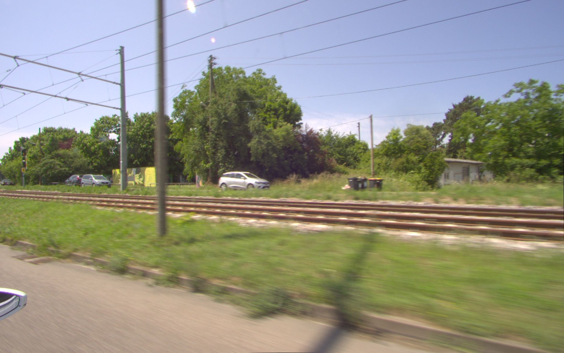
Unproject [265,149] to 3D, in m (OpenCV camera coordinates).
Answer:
(-1.41, -2.51, 23.64)

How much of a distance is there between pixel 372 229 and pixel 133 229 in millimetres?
5521

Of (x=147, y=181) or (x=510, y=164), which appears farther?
(x=147, y=181)

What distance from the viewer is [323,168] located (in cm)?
3158

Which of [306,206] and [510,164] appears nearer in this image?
[306,206]

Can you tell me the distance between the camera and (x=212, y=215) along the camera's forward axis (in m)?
8.45

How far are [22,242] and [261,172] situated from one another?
19.4 metres

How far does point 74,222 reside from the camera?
761 centimetres

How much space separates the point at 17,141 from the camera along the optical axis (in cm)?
6317

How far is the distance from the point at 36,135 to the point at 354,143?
231 ft

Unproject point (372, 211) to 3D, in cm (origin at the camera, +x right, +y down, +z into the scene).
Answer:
(289, 90, 918)

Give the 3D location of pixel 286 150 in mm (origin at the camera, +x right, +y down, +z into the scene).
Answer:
(396, -3040, 29260)

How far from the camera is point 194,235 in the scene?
5.94 meters

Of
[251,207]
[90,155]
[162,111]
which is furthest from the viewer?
[90,155]

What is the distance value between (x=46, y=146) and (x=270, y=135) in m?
52.0

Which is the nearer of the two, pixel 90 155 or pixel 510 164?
pixel 510 164

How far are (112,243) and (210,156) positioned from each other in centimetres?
2067

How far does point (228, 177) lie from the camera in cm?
2248

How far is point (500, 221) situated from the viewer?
20.7ft

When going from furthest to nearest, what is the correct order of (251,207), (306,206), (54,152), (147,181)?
(54,152)
(147,181)
(306,206)
(251,207)

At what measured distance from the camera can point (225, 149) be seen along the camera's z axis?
1022 inches

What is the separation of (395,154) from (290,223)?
32620 millimetres

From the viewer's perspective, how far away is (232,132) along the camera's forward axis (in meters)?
24.9
